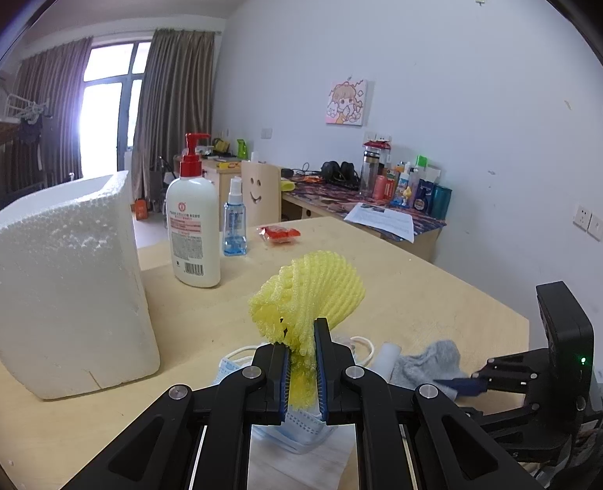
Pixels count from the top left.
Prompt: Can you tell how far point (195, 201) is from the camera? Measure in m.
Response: About 0.256 metres from the camera.

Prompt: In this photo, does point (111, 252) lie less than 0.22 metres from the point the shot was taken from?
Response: yep

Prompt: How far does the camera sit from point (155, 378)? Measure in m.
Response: I'd say 0.163 metres.

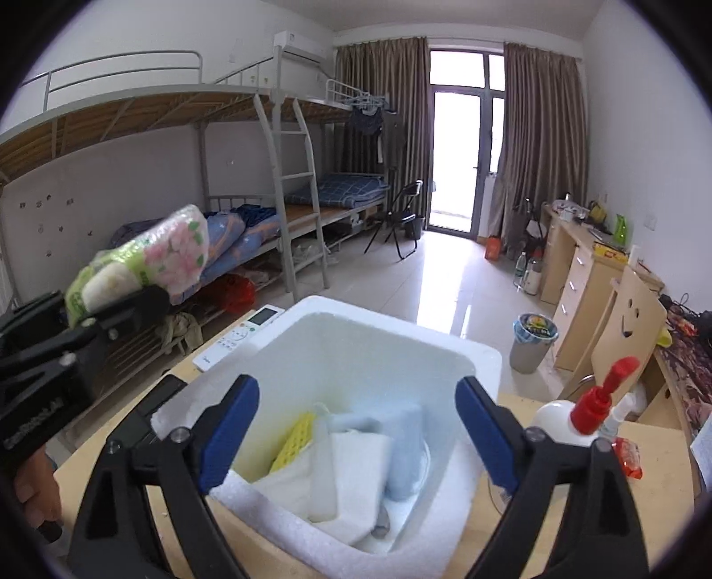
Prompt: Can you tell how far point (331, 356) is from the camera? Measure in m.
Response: About 0.242 metres from the camera.

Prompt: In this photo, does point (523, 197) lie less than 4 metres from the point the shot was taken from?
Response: yep

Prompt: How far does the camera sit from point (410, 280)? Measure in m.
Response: I'd say 2.268 metres.

